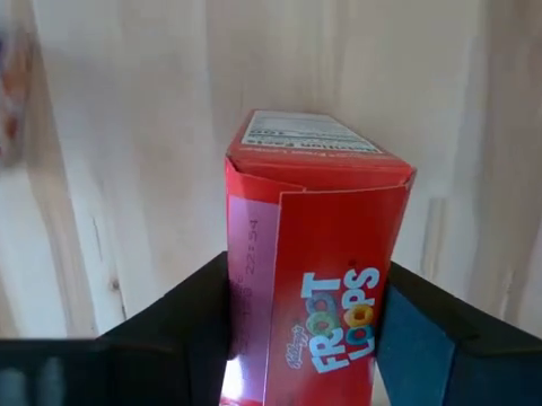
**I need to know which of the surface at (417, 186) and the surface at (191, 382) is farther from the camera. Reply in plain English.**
Farther: the surface at (417, 186)

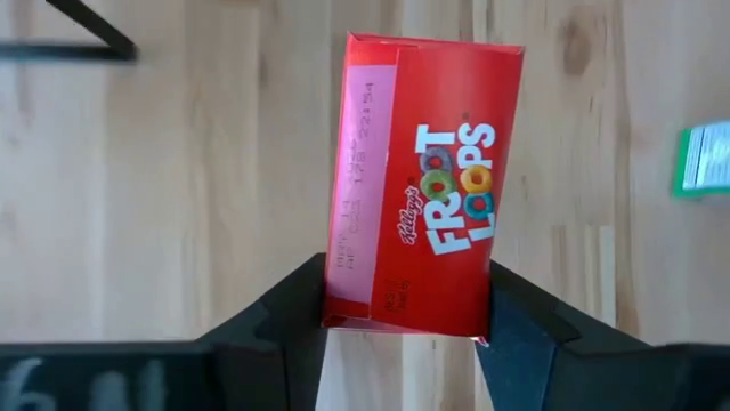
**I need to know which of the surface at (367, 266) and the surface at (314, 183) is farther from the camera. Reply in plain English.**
Farther: the surface at (314, 183)

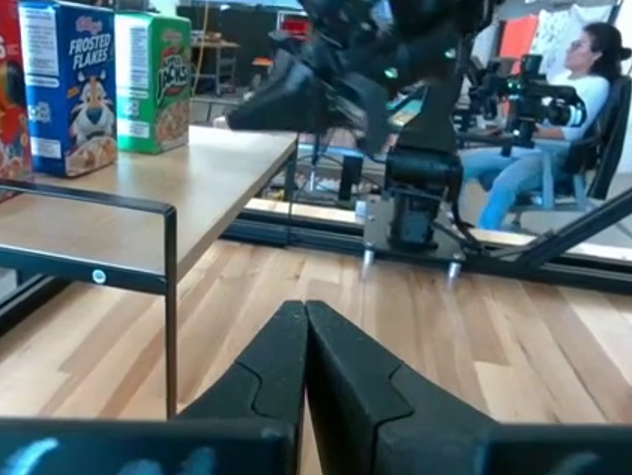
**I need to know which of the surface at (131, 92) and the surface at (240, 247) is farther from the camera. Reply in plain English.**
Farther: the surface at (240, 247)

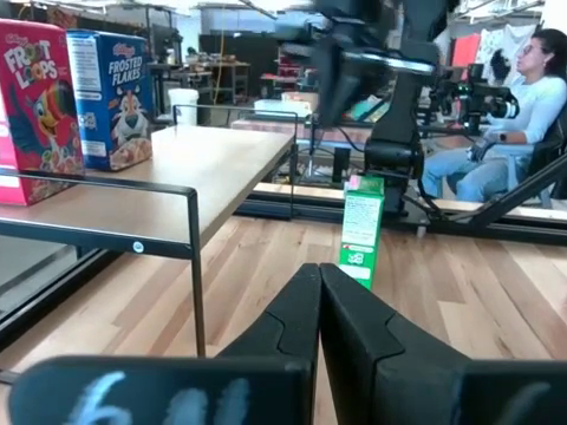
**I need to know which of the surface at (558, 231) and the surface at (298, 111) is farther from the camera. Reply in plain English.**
Farther: the surface at (298, 111)

